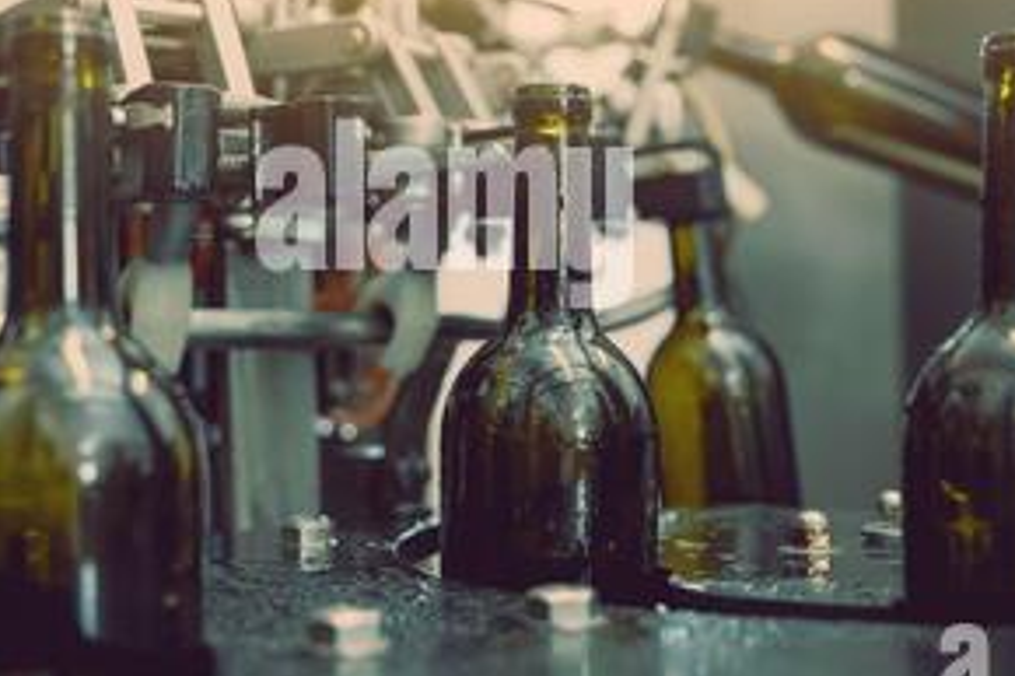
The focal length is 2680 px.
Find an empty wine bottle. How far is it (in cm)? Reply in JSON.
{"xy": [64, 436], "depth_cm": 72.1}
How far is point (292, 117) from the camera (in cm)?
98.2
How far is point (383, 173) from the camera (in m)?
1.040
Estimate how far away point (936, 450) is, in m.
0.847
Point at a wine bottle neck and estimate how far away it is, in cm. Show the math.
Pixel: (61, 183)
Opposite edges: (54, 36), (61, 309)
Size in the image = √((61 - 54)² + (309 - 36)²) = 273 px
True size ≈ 7.4 cm
Depth = focal length × true size / size in the image = 2680 × 7.4 / 273 = 72.6 cm
